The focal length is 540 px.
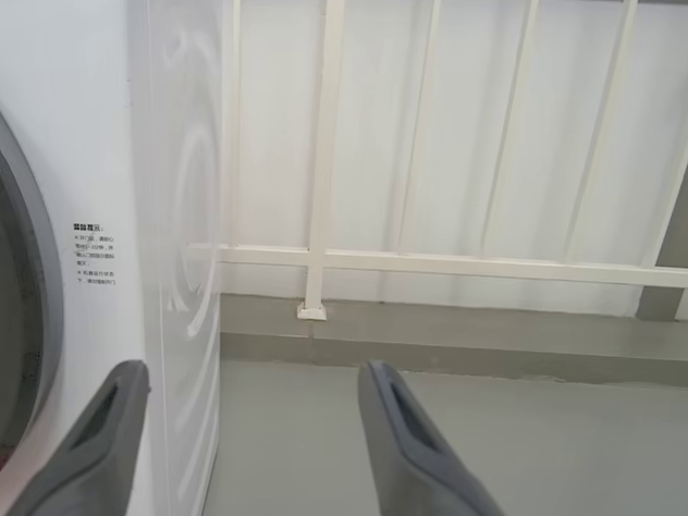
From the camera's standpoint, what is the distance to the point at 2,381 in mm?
353

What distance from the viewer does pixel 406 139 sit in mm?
1385

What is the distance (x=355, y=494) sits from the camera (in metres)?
0.852

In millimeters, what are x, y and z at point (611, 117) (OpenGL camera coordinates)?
(556, 294, -1318)

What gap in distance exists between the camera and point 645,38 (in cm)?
141.2

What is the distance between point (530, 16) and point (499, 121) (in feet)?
0.722

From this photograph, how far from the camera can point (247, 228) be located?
1374mm

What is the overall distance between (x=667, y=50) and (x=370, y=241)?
2.569 ft

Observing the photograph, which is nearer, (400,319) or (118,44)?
(118,44)

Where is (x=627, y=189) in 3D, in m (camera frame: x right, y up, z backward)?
(0.680, 0.159, -1.500)

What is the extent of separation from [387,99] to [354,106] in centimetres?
7.6

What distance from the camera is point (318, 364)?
1.282 meters

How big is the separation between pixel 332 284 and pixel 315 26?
0.622 m

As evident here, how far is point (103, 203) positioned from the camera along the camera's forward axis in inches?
14.41

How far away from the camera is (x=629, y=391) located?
1.327 meters

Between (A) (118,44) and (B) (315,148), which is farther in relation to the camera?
(B) (315,148)

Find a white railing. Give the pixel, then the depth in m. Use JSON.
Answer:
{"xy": [324, 118], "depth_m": 1.248}
